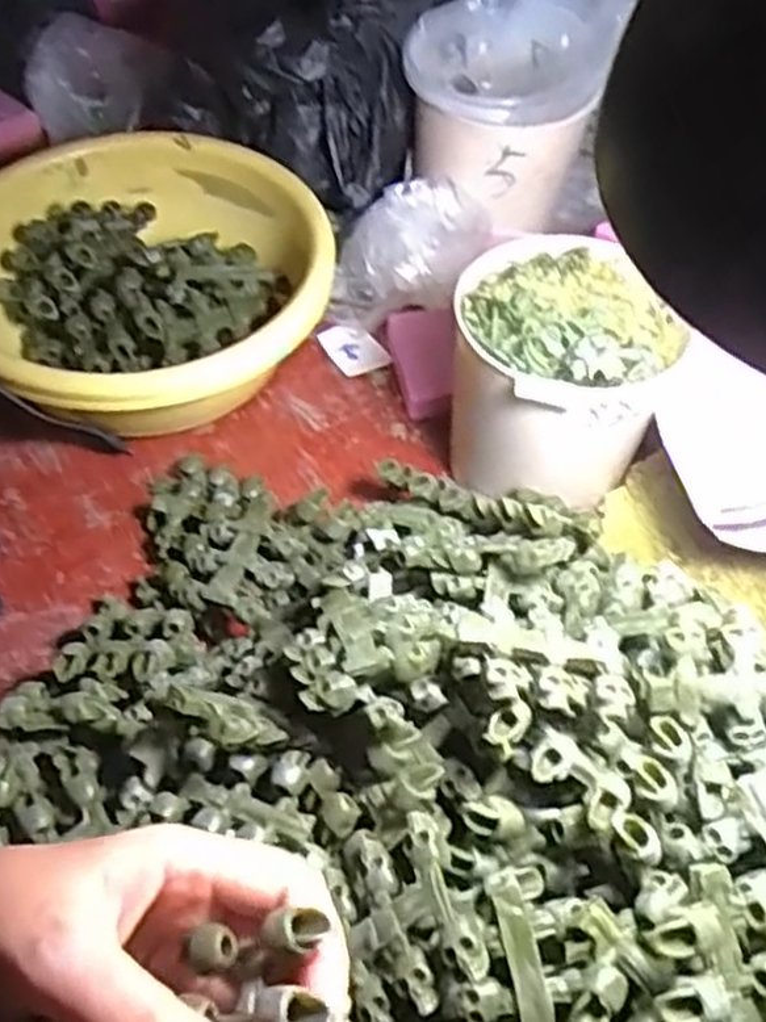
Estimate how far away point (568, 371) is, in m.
0.432
